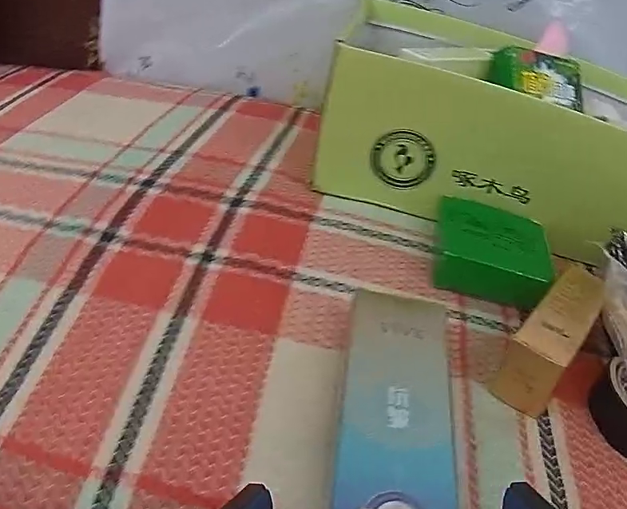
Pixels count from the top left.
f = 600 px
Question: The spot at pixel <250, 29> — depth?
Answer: About 0.443 meters.

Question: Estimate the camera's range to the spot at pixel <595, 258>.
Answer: About 0.324 meters.

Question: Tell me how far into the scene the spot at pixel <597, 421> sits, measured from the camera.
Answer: About 0.224 meters.

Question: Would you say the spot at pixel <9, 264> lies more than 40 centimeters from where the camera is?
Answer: No.

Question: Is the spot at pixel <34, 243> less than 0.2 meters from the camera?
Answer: No.

